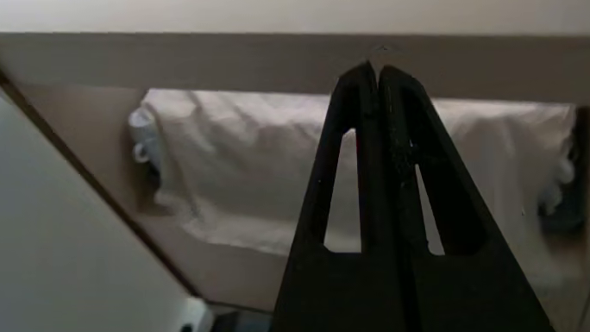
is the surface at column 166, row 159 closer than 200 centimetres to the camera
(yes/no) yes
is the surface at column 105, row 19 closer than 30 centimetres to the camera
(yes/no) no
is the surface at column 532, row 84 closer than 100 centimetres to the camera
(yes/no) yes
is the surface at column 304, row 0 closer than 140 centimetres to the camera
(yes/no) yes
